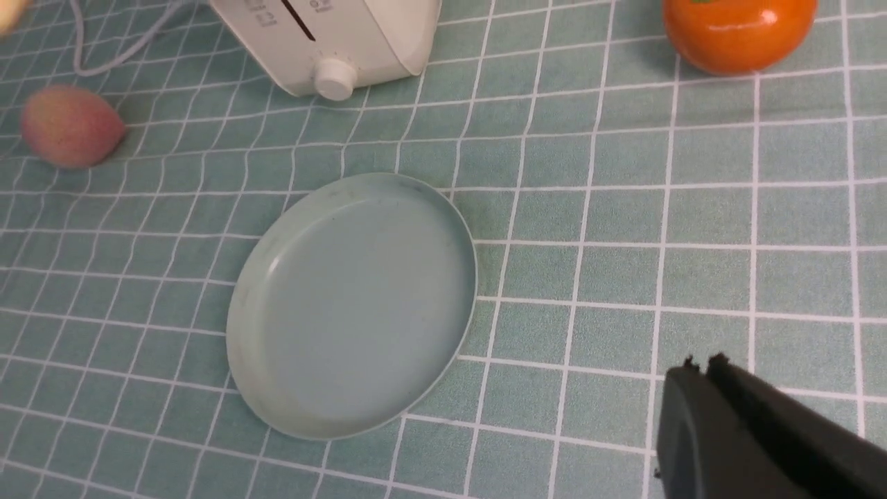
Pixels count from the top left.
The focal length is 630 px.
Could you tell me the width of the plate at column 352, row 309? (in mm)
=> 195mm
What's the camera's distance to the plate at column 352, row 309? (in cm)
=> 45.1cm
